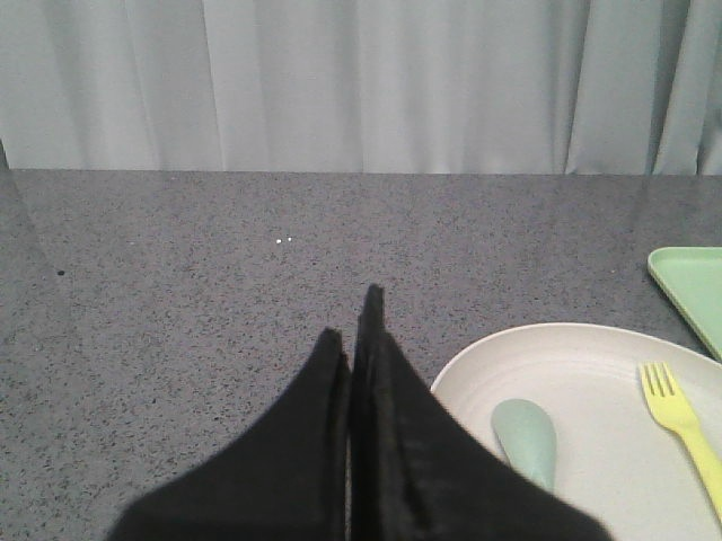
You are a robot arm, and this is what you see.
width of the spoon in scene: 33 millimeters
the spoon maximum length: 57 millimeters
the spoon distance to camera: 340 millimeters
